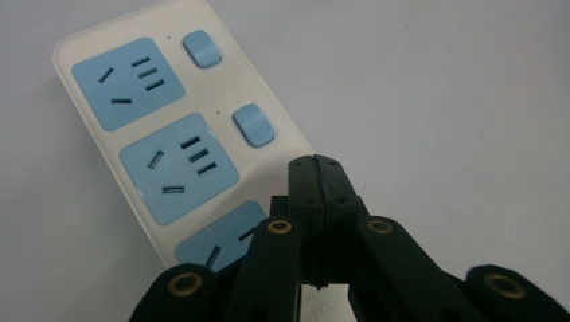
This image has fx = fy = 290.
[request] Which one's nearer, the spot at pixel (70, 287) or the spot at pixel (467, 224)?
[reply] the spot at pixel (70, 287)
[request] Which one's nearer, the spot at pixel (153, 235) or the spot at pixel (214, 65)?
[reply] the spot at pixel (153, 235)
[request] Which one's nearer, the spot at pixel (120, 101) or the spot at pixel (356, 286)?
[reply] the spot at pixel (356, 286)
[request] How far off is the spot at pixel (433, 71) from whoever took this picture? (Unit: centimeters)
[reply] 18.0 centimeters
